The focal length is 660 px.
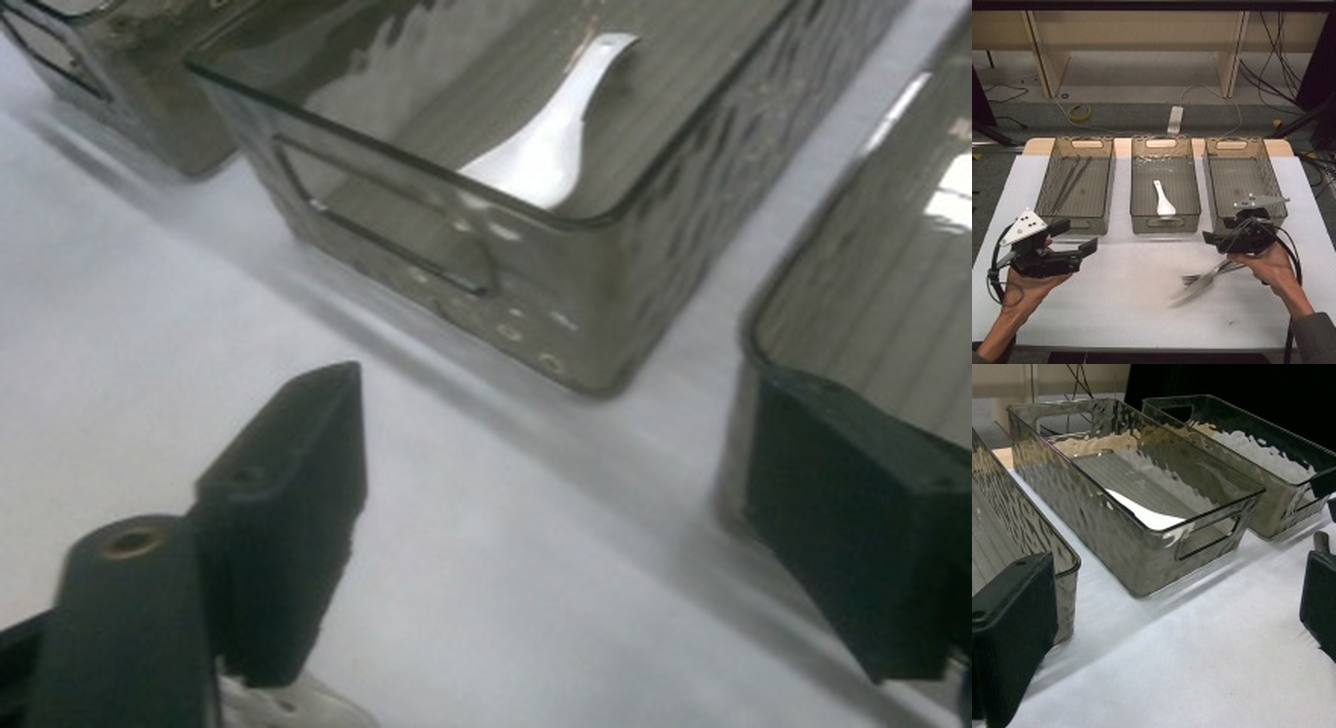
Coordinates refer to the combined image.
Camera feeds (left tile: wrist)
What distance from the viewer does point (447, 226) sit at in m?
0.183

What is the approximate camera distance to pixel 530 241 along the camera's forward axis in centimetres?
14.7

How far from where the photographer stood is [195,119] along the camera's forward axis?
0.908ft

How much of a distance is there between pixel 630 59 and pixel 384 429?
195mm

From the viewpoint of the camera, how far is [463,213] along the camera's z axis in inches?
6.16

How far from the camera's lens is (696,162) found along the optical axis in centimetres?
15.8

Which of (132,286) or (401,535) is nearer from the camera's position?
(401,535)

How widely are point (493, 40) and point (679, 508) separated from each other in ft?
0.768

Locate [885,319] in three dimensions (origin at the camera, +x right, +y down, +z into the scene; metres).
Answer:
(0.119, -0.013, 0.194)

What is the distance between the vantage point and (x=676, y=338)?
0.679 ft

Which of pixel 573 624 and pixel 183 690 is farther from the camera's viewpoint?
pixel 573 624

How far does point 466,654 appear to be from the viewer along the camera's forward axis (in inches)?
6.60

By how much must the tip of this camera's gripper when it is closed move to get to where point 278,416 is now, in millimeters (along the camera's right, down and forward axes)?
(-37, 0, -28)

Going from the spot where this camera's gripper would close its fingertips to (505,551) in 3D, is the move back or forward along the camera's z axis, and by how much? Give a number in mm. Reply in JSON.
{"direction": "forward", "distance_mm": 68}

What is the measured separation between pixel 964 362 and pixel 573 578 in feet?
0.414

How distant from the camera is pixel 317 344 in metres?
0.231

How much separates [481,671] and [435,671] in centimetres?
1.2

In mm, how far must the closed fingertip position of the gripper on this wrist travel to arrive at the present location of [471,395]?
98

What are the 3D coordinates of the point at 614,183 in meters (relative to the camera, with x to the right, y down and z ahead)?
(0.048, -0.067, 0.246)

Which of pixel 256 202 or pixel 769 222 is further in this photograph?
pixel 256 202

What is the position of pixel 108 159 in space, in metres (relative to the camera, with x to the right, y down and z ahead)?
(-0.179, -0.097, 0.315)

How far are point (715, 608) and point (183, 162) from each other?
10.59 inches

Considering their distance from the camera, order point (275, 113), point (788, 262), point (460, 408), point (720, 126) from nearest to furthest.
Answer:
point (788, 262) < point (720, 126) < point (275, 113) < point (460, 408)

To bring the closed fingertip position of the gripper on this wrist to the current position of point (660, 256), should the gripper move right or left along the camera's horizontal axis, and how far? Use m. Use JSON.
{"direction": "right", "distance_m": 0.034}

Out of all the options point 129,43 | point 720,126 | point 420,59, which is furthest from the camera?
point 420,59

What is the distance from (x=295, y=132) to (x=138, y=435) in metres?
0.117

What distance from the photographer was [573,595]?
0.171 metres
